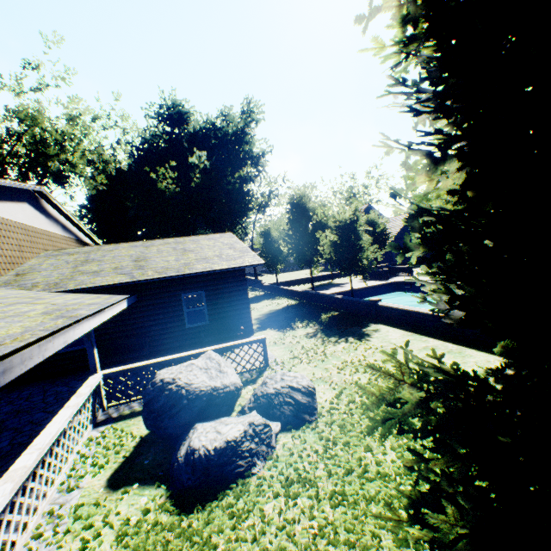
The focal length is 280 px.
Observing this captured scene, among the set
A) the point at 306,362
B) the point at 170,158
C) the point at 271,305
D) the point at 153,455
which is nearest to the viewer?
the point at 153,455

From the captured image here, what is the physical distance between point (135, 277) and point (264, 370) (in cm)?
626

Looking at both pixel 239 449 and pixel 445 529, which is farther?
pixel 239 449

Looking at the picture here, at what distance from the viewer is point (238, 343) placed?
29.1ft

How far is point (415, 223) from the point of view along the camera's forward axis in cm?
283

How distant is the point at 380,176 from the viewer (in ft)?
200

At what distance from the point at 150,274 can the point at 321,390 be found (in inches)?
317

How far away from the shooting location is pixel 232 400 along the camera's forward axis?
6.18m

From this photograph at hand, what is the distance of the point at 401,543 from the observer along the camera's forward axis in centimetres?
331

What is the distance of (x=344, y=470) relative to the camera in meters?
4.50

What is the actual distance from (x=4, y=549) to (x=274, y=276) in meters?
51.8

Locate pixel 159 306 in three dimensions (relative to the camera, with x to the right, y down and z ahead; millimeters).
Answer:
(-5198, 1372, 12367)

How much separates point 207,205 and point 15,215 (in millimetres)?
29244

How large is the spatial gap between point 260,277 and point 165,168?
27.5m

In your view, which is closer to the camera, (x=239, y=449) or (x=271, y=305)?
(x=239, y=449)

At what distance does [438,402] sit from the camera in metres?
3.50

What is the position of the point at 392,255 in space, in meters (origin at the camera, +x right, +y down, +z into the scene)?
(17.29, -3.00, 40.84)

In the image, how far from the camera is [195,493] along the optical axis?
4.48 m

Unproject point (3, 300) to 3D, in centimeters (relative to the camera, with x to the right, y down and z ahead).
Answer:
(-712, 64, 722)

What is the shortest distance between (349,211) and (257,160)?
42.6 metres

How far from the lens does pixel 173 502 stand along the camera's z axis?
14.2ft

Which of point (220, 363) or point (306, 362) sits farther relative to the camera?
point (306, 362)

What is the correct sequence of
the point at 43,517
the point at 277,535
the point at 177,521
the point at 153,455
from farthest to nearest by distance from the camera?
the point at 153,455, the point at 43,517, the point at 177,521, the point at 277,535
